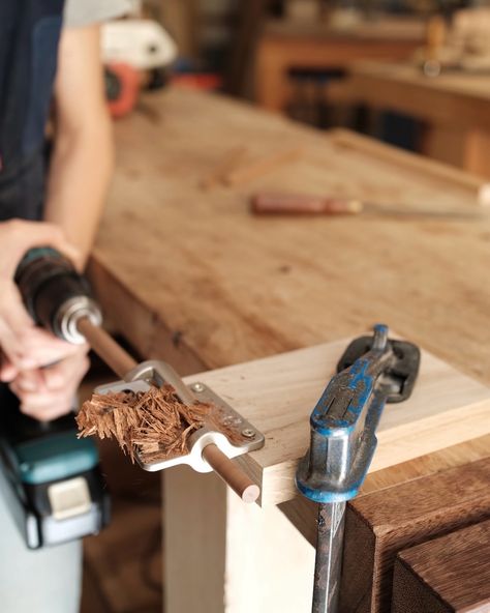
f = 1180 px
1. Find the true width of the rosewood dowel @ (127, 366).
12 millimetres
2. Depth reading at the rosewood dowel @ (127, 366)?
807 millimetres
